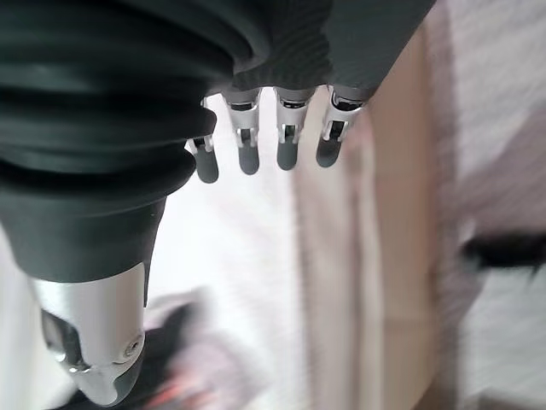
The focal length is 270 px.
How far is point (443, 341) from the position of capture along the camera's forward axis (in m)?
0.59

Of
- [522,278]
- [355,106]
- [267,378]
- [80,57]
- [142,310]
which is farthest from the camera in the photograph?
[522,278]

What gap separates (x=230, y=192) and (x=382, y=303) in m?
0.29

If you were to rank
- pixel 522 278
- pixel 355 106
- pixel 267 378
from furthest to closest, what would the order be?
pixel 522 278, pixel 267 378, pixel 355 106

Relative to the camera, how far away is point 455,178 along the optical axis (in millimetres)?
596

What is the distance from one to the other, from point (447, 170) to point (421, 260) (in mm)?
297

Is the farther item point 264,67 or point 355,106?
point 355,106

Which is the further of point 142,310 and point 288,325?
point 288,325

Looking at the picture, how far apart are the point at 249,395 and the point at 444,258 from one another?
51.8 centimetres

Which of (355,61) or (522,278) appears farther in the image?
(522,278)

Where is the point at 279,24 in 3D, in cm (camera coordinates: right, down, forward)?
(0.5, -4.6, 6.4)

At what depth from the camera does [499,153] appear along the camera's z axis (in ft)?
1.82

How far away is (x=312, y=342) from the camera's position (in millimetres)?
349

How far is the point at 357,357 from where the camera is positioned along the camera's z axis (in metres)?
0.41

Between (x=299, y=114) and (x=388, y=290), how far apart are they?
1.247 ft

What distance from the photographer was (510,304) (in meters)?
0.53

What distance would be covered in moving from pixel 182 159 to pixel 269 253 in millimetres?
267

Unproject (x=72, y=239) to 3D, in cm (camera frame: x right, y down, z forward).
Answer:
(-3.5, 0.4, 5.1)

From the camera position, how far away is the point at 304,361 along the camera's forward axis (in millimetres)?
339

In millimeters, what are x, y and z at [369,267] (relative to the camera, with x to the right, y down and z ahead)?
(174, 81, 430)

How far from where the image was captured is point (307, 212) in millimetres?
357

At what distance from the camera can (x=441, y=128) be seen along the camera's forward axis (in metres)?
0.62
